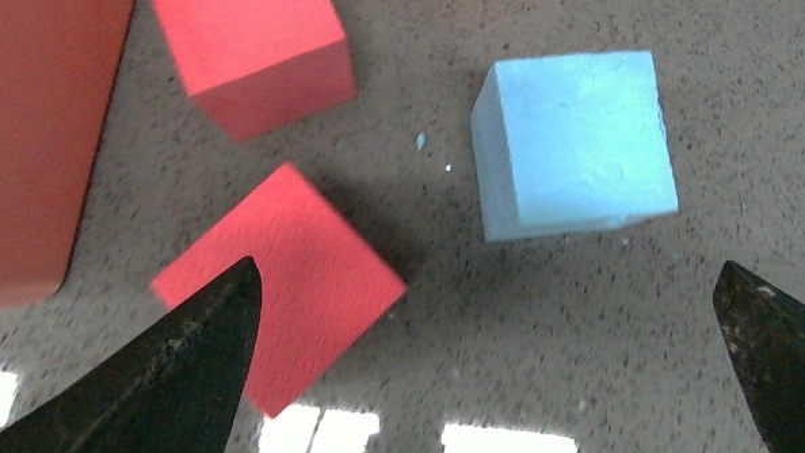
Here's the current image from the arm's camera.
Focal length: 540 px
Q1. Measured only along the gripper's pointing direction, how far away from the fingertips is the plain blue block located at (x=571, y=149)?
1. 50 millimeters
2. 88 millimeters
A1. 2

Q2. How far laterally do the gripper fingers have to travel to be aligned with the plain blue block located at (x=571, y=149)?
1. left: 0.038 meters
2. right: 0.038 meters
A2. 2

